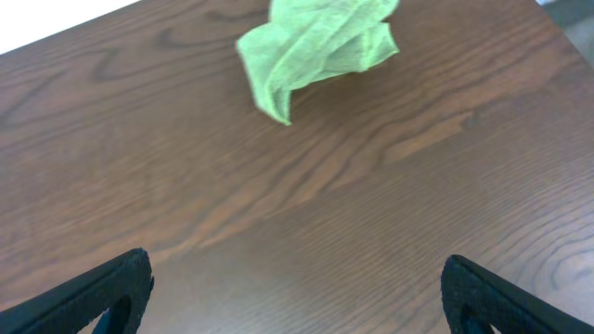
How far from the cloth at (x=316, y=46) is pixel (x=322, y=74)? It comes to 0.038 m.
Looking at this photo, what's the depth of the cloth at (x=316, y=46)? Looks like 0.326 m.
Which one is farther, camera-wise: pixel (x=513, y=213) or pixel (x=409, y=69)? I think pixel (x=409, y=69).
What's the z-distance of pixel (x=322, y=74) from the camera? Somewhere near 0.355 m.
What is the direct line distance between pixel (x=513, y=213) and pixel (x=470, y=293)? Around 0.293 m, point to point.
Of pixel (x=399, y=294) and pixel (x=470, y=293), which is a longer way from the camera? Pixel (x=399, y=294), it's more distant.
